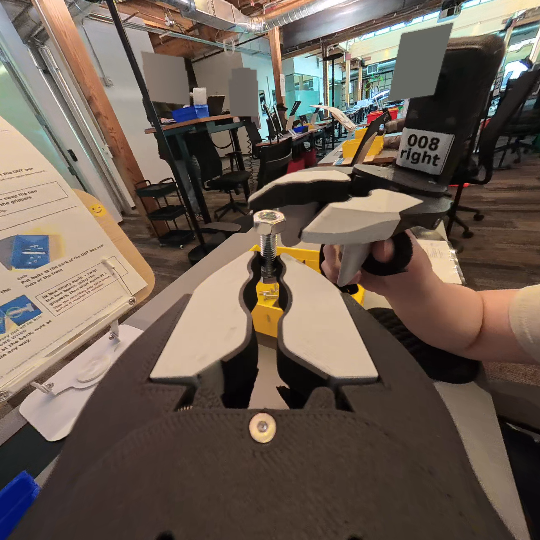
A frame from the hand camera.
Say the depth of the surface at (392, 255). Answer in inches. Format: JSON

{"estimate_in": 6.0}

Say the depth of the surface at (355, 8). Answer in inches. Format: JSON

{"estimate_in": 171.0}

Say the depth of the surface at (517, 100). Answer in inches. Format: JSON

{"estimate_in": 56.7}

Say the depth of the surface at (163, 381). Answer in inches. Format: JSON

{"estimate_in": 2.5}

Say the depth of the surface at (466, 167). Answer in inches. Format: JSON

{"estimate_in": 60.5}

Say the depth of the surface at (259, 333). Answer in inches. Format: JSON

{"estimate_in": 19.5}

